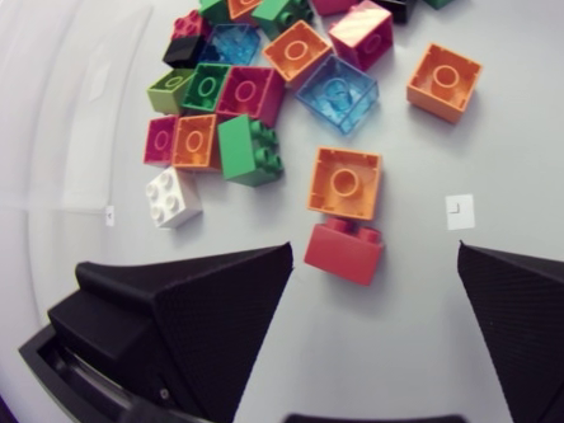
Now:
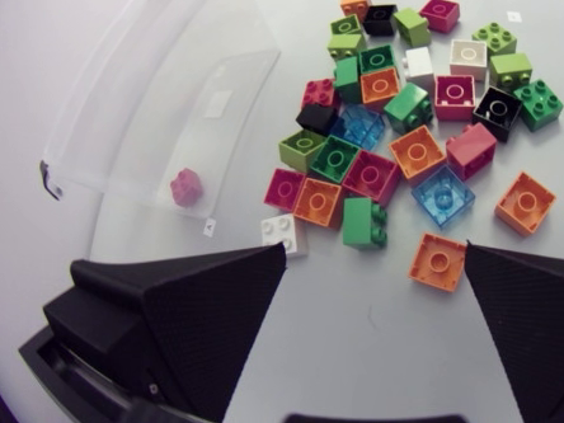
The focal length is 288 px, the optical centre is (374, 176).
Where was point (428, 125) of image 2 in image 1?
[309, 22]
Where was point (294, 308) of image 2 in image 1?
hidden
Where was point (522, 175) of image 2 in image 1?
[433, 48]
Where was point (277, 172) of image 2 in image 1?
[151, 124]
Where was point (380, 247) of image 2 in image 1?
[277, 176]
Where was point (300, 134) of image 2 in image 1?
[170, 74]
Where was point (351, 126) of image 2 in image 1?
[224, 50]
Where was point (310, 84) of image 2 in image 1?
[178, 21]
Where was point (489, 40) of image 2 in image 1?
out of view
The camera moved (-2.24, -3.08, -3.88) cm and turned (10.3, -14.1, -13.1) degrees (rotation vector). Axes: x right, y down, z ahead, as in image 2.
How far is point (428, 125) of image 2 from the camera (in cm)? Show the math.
Same point in image 1: (309, 22)
Lens distortion: too large to triangulate
Estimated depth ≈ 23.3 cm
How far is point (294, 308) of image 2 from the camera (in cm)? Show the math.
Same point in image 1: hidden, so can't triangulate
Estimated depth ≈ 20.9 cm
